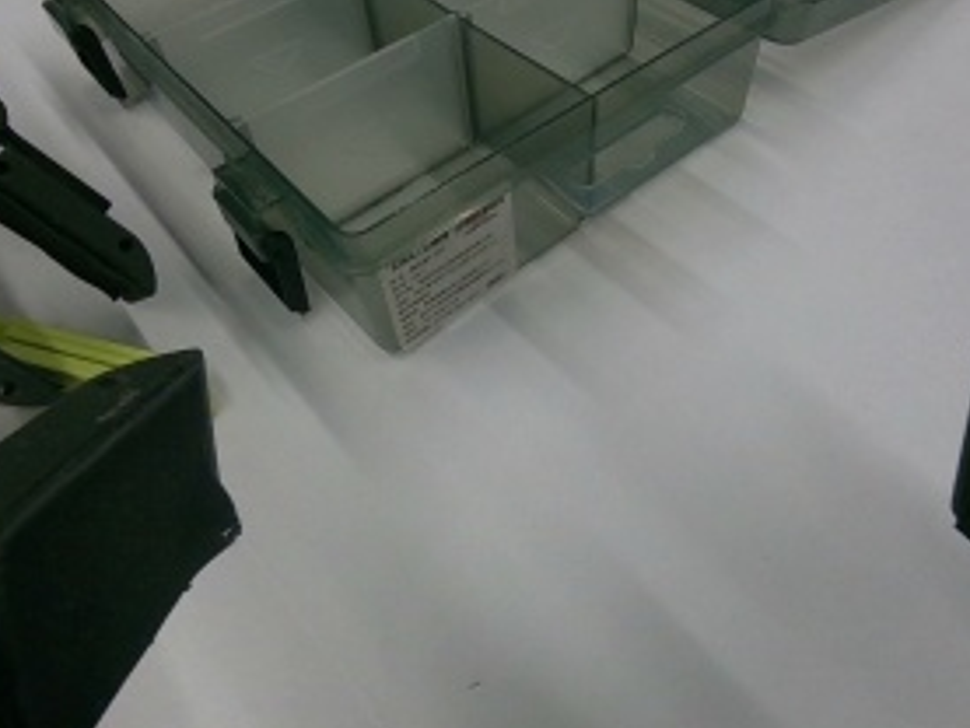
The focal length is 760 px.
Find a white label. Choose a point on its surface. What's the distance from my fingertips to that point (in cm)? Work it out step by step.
Where the fingertips would meet: at (580, 376), depth ≈ 11.2 cm
White label: at (456, 267), depth ≈ 17.0 cm
Forward = object depth − fingertip depth = 17.0 − 11.2 = 5.8 cm
Right of the fingertips ≈ -2.3 cm
Down from the fingertips ≈ -2.1 cm
Straight-line distance = √(forward² + right² + down²) = √(5.8² + (-2.3)² + (-2.1)²) = 6.6 cm
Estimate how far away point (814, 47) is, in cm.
24.3
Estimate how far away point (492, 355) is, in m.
0.177
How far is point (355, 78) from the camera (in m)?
0.178
